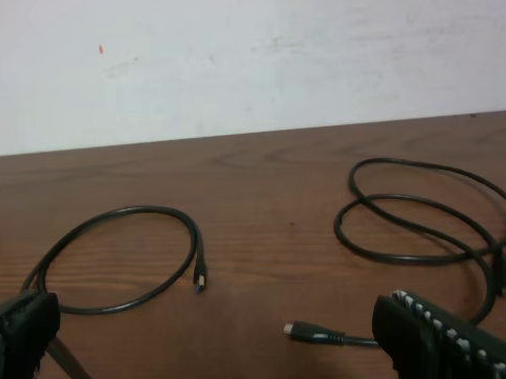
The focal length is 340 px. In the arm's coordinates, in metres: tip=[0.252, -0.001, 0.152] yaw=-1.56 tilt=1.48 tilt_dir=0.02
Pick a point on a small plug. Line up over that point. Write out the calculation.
Small plug: at (305, 332)
Spot straight below the gripper: below the picture
Error right in the picture ≈ 0.053 m
Error up in the picture ≈ 0.108 m
Picture right, in the arm's axes = (cos(yaw), sin(yaw)) = (cos(-1.56), sin(-1.56)) = (0.011, -1.000)
Picture up, in the arm's axes = (-sin(yaw), cos(yaw)) = (1.000, 0.011)
Move = error right × picture right + error up × picture up = 0.053 × (0.011, -1.000) + 0.108 × (1.000, 0.011) = (0.109, -0.052) m
New position = tip + move = (0.252, -0.001) + (0.109, -0.052) = (0.361, -0.053) m
Length of the move = √(0.109² + (-0.052)²) = 0.121 m
Lined up before moving (within 0.02 m)? 0.121 ≥ 0.02, so no
